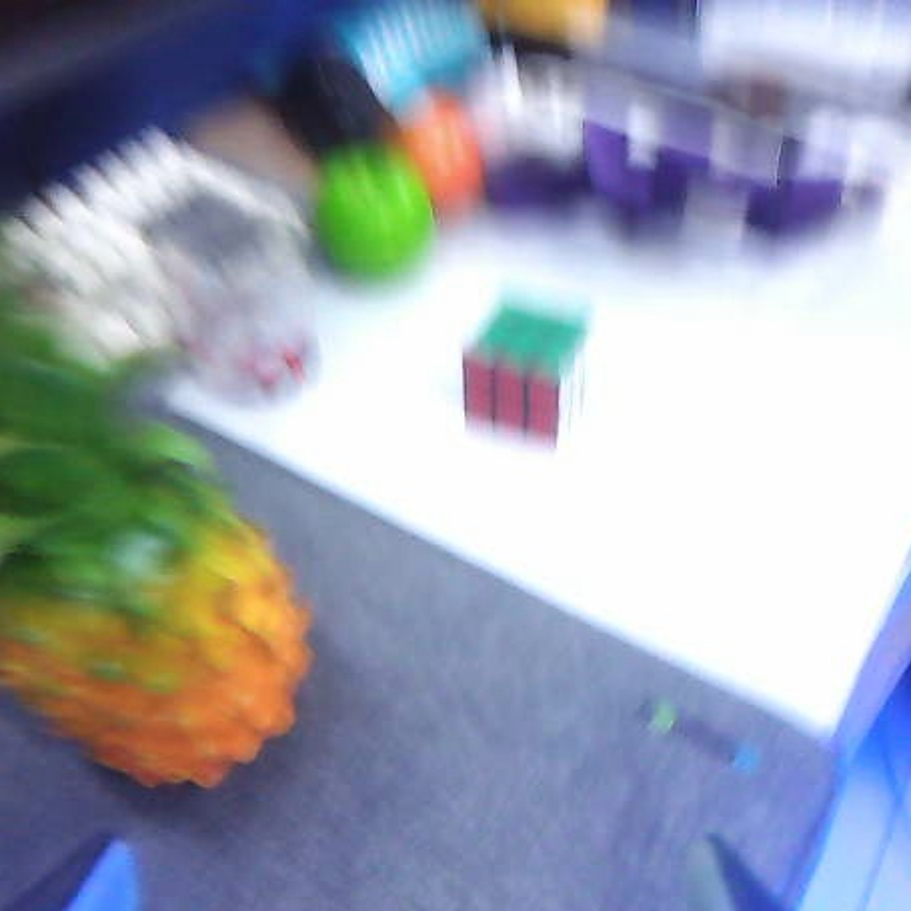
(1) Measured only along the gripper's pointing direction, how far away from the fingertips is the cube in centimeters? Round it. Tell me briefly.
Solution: 38 centimeters from the fingertips.
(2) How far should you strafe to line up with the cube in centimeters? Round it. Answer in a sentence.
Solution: It comes to 2 centimeters right.
